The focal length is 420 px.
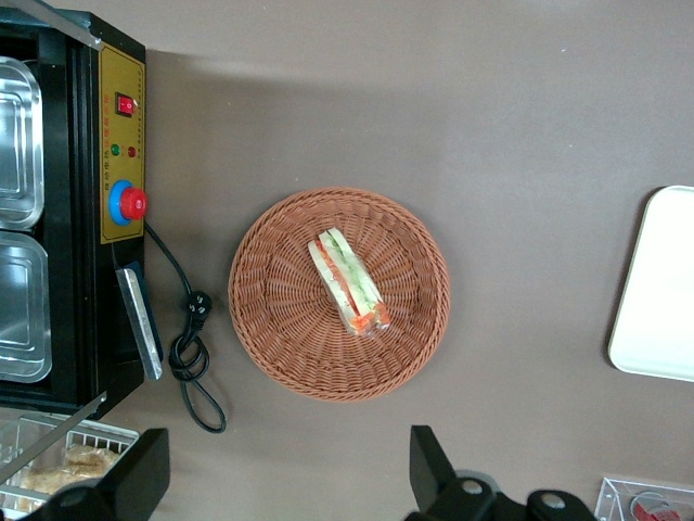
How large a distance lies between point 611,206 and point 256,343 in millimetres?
519

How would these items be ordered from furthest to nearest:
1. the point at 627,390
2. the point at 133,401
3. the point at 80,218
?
the point at 133,401 > the point at 627,390 > the point at 80,218

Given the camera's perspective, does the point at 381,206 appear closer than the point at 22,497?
Yes

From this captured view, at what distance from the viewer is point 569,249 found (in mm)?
580

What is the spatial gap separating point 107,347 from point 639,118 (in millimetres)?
749

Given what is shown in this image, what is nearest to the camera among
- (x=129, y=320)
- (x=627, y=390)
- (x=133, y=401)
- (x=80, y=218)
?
(x=80, y=218)

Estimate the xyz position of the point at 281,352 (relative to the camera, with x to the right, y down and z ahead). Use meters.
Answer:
(-0.098, 0.124, 0.603)

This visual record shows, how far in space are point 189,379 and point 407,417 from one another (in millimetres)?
334

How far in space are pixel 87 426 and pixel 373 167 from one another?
61.0 centimetres

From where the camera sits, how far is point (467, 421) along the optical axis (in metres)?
0.637

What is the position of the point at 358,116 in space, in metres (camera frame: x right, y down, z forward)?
(0.012, -0.201, 0.568)

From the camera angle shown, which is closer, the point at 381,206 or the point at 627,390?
the point at 381,206

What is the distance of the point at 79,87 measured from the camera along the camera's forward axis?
1.462 feet

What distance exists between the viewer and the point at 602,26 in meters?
0.528

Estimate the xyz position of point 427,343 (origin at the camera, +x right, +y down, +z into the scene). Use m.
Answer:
(0.104, 0.104, 0.562)

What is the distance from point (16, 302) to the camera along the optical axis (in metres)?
0.497

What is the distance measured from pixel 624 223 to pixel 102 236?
674 mm

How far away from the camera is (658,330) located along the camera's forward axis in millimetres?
587

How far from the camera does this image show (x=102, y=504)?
0.103m

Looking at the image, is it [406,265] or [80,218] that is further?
[406,265]

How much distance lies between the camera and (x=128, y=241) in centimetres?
56.1

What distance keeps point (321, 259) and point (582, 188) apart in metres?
0.365

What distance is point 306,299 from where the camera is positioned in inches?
23.91
